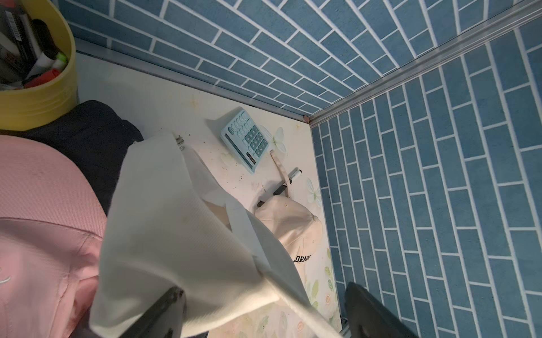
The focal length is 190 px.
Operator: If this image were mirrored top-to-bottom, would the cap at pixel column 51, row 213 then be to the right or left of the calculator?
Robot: left
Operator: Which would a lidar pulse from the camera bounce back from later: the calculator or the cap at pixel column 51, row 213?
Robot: the calculator
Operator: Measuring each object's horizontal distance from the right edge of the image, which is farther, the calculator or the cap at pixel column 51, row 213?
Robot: the cap
